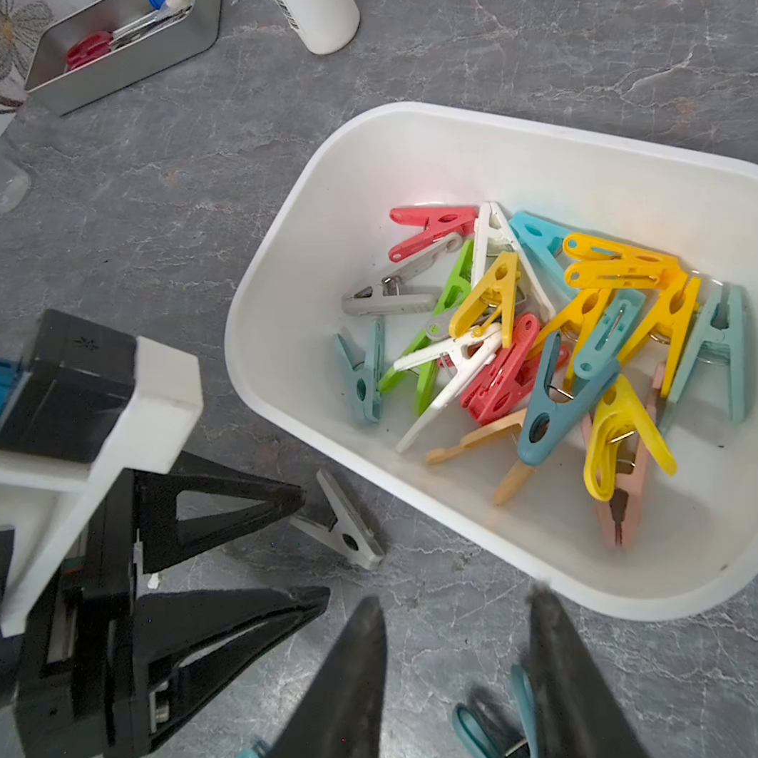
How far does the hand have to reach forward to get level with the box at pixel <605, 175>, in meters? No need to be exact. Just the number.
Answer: 0.17
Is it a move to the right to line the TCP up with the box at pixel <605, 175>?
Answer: yes
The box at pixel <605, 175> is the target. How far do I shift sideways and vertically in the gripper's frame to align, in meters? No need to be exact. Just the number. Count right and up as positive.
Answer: [0.07, 0.06]
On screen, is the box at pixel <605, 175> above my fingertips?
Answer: yes
